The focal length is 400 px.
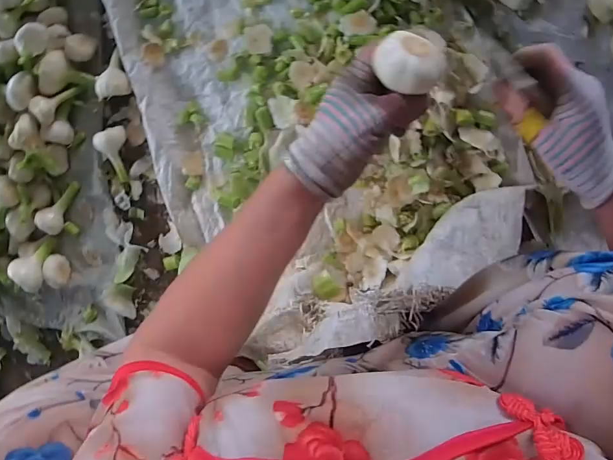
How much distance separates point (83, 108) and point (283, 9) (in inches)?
13.32

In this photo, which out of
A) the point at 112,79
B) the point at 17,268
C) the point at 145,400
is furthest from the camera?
the point at 17,268

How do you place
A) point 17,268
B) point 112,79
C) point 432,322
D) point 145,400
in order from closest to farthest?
1. point 145,400
2. point 432,322
3. point 112,79
4. point 17,268

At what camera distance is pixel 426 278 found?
400 mm

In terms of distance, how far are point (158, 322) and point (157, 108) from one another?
34.4 cm

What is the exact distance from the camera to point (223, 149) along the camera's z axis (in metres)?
0.515

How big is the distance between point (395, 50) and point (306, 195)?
12.4cm

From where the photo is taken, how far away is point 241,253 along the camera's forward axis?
0.899ft

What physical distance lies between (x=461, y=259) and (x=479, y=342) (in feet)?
0.629

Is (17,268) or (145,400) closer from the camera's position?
(145,400)

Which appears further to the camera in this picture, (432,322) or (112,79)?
(112,79)

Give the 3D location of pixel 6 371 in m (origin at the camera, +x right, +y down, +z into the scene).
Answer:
(-0.720, 0.342, 0.716)

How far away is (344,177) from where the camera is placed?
290mm

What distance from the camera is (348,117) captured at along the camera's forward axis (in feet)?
0.870

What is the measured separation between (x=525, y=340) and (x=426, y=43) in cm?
20.5

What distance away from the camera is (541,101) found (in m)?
0.224

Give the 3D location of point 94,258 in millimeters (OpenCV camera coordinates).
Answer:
(-353, 45, 600)

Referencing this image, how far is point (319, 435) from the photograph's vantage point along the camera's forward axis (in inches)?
7.61

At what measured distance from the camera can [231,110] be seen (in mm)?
506

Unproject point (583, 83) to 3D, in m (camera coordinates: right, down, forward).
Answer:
(0.182, -0.095, 0.199)

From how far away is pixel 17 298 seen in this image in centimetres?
62.5

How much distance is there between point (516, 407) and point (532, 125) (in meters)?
0.180
